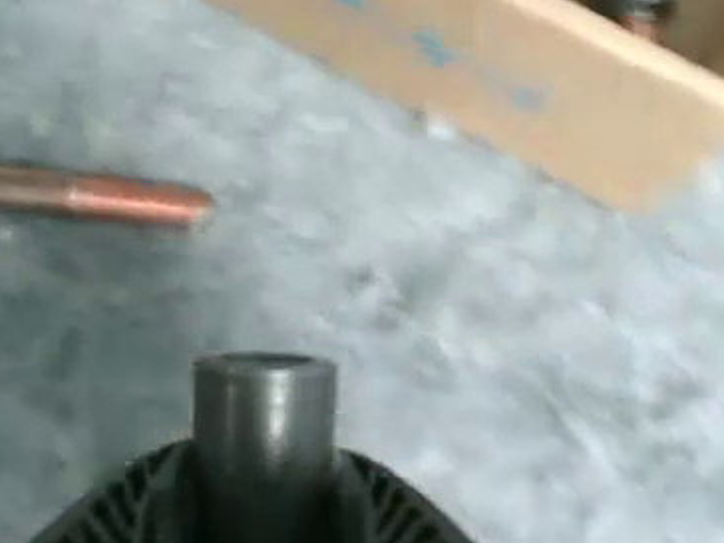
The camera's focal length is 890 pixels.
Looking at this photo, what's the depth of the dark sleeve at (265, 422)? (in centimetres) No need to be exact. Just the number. 12
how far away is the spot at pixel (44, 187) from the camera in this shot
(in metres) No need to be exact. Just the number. 0.19
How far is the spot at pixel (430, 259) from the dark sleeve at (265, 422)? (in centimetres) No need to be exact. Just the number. 9
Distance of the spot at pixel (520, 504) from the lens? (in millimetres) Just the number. 184
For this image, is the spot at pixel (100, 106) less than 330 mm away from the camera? yes
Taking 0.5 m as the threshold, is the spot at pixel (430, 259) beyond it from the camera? no
